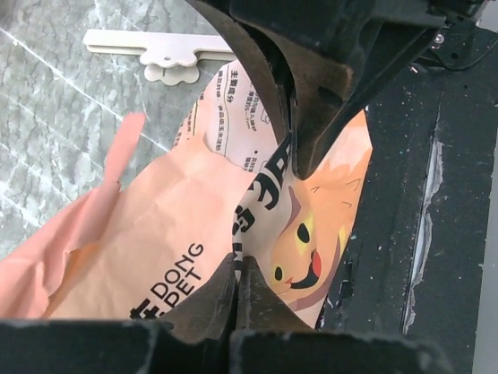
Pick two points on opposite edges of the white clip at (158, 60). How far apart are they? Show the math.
Actual size ≈ 4.2 cm
Edges: (157, 80), (160, 33)
Size in pixels = √((160 - 157)² + (80 - 33)²) = 47 px
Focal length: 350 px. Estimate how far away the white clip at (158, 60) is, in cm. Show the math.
Depth = focal length · actual size / size in pixels = 350 · 4.2 / 47 = 31.3 cm
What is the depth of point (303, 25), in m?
0.054
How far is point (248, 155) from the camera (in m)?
0.185
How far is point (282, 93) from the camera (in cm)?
10.8
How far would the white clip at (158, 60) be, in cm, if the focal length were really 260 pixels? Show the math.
Depth = focal length · actual size / size in pixels = 260 · 4.2 / 47 = 23.2 cm
